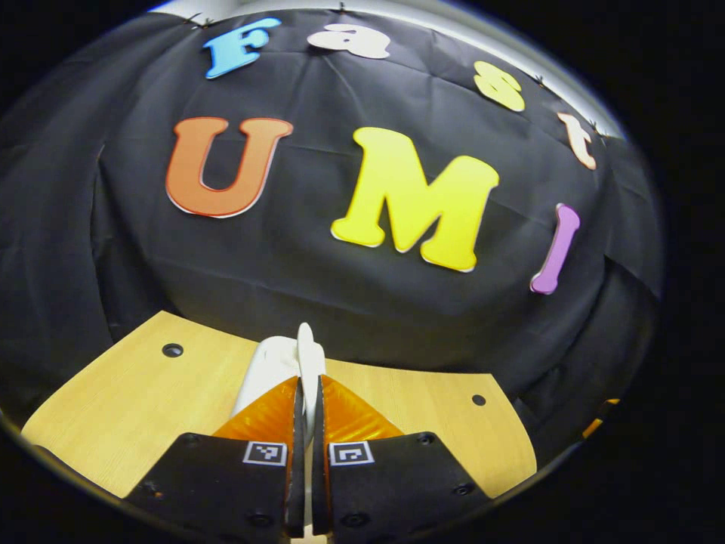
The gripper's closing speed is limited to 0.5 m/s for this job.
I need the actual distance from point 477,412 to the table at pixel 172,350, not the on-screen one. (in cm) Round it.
82
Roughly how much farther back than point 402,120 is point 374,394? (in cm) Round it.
9
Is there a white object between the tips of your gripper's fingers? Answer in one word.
Yes
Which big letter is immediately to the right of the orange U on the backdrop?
The yellow M is immediately to the right of the orange U.
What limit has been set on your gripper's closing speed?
0.5 m/s
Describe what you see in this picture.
A gripper with orange and black fingers reaches over a light wooden table with a white object at its fingertips, in front of a black cloth backdrop decorated with colourful letters.
